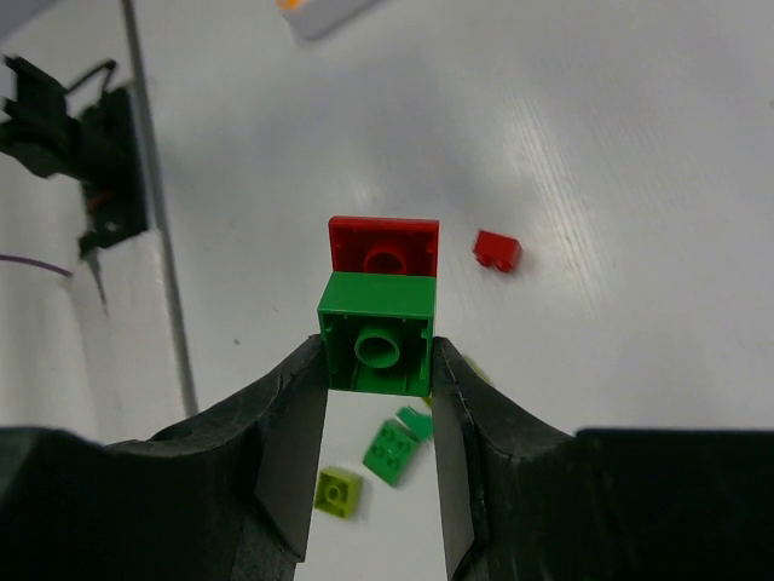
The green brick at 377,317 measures 1.2 inches across.
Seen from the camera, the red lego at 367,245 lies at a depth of 5.6 inches.
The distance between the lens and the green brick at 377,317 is 5.3 inches.
